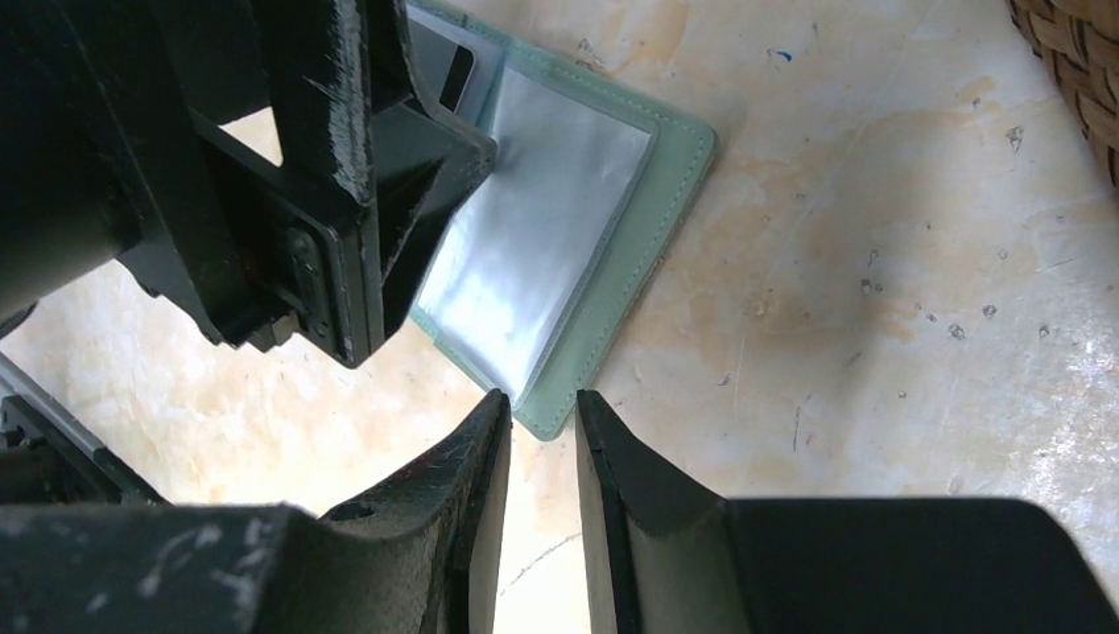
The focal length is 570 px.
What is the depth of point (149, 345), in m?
0.34
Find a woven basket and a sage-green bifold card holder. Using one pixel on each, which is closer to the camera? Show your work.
Woven basket: at (1070, 27), depth: about 9.4 cm
Sage-green bifold card holder: at (557, 237), depth: about 18.2 cm
Compare the depths: 9.4 < 18.2
Closer: woven basket
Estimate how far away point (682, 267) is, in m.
0.16
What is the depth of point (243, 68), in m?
0.17
